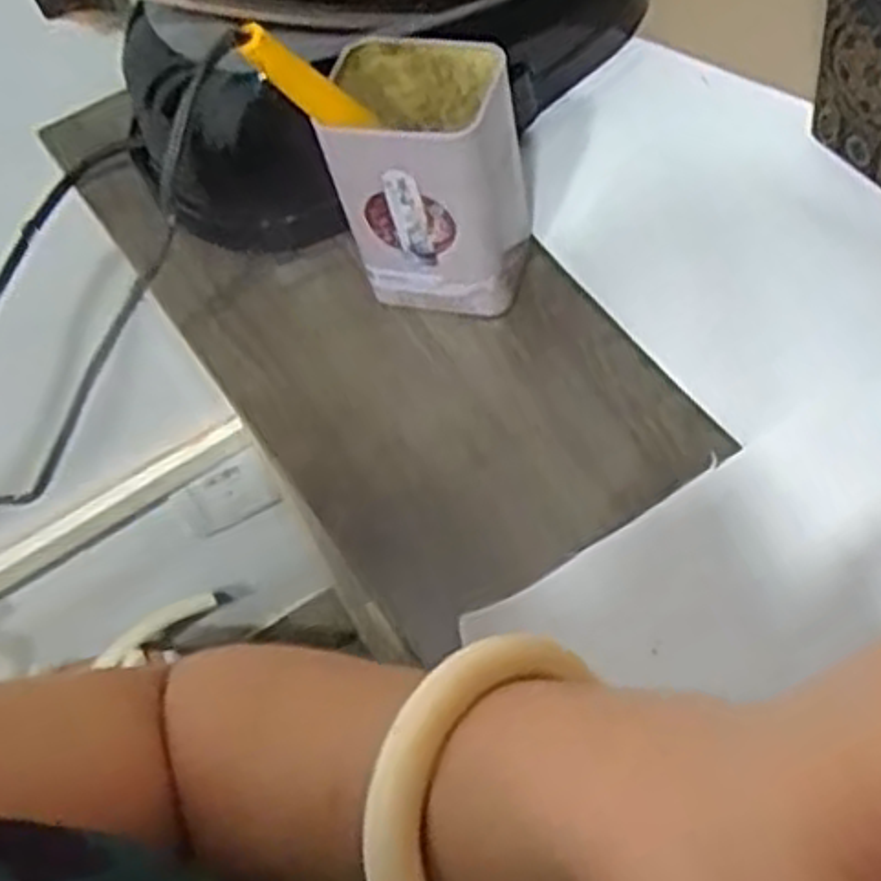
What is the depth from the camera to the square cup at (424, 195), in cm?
52.3
